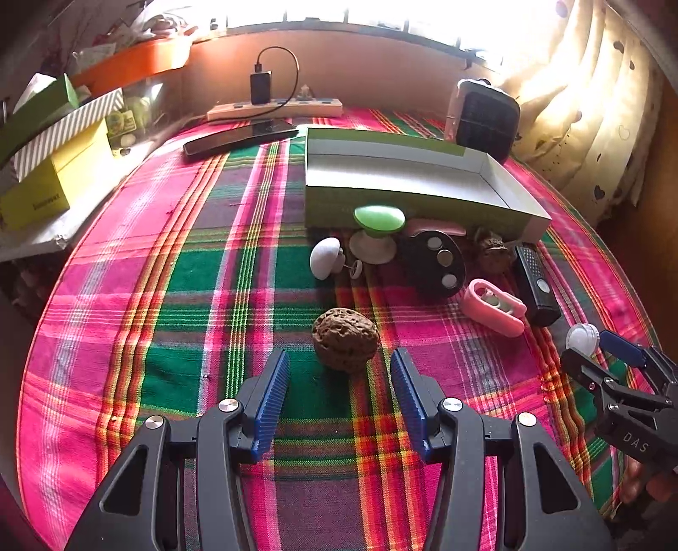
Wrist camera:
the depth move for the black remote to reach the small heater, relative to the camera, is farther
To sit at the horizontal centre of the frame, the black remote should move left.
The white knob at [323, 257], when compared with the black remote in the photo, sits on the left.
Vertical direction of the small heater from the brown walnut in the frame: up
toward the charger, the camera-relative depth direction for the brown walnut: farther
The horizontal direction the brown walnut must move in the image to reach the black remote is right.
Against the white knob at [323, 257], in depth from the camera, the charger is farther.
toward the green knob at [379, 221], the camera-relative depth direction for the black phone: closer
